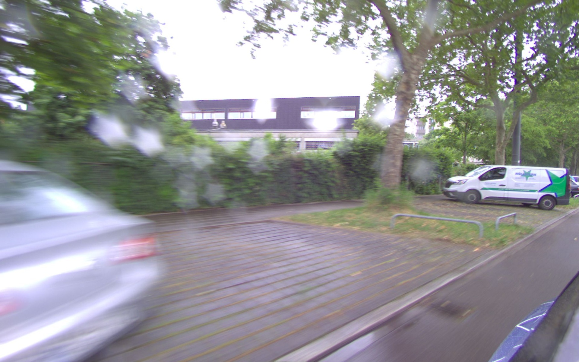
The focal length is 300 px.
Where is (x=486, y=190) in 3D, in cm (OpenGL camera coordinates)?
(959, -61, -1428)

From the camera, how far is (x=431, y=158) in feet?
60.2

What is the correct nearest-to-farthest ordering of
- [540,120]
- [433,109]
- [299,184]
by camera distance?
[299,184], [433,109], [540,120]

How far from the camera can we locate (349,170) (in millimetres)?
13332

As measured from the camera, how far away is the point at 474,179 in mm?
14399

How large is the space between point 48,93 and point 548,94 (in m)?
26.5

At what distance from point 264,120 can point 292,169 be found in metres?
38.7

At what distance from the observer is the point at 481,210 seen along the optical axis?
464 inches

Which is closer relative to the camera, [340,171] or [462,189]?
[340,171]

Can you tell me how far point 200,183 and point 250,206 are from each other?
5.89 ft

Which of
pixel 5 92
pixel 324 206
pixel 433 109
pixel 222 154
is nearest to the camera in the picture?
pixel 5 92

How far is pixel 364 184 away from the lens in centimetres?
1433

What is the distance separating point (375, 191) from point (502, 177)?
9005 mm

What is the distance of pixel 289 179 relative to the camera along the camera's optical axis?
11.2m

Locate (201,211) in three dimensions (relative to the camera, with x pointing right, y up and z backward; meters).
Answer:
(-2.45, -0.97, -8.74)

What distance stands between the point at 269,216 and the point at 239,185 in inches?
87.2

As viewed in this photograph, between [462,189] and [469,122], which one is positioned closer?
[462,189]

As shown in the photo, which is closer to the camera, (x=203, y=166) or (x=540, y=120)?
(x=203, y=166)

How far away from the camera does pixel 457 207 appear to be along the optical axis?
12.4m

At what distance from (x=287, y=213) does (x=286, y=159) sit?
3.13 m

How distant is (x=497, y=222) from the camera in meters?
8.72

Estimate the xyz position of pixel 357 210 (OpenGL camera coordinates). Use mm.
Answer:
(2156, -938, -8967)

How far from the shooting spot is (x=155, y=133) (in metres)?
18.0
